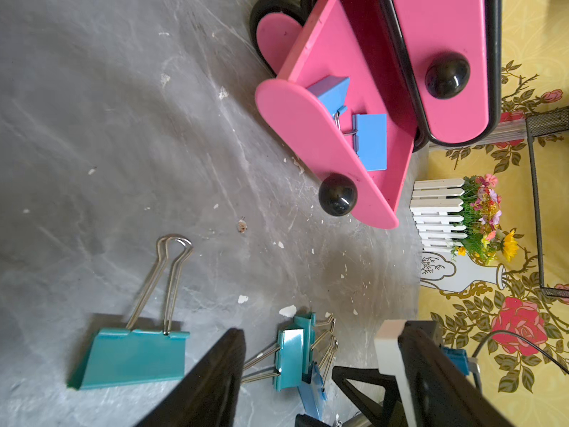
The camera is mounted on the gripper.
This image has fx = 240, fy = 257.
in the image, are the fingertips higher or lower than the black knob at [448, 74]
lower

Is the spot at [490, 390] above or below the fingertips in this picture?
below

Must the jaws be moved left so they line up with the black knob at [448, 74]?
no

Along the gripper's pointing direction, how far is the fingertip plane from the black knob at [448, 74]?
approx. 0.134 m

